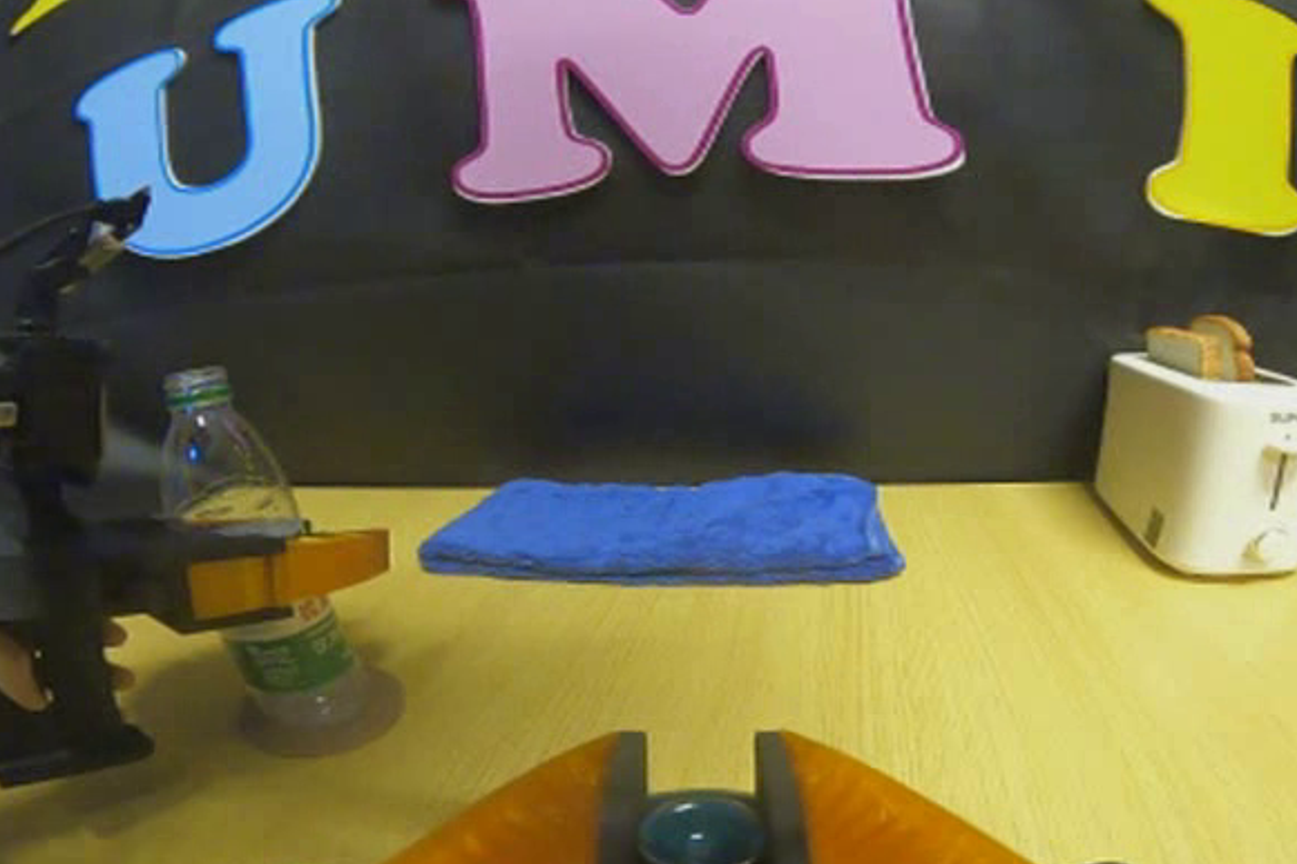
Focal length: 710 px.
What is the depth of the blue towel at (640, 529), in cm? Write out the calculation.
True size ≈ 35.2 cm
Endpoints: (445, 529), (885, 529)
Size in the image = 885 - 445 = 440 px
Depth = focal length · true size / size in the image = 710 · 35.2 / 440 = 56.8 cm
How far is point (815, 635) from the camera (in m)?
0.429
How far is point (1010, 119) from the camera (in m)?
0.453
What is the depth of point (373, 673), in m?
0.392
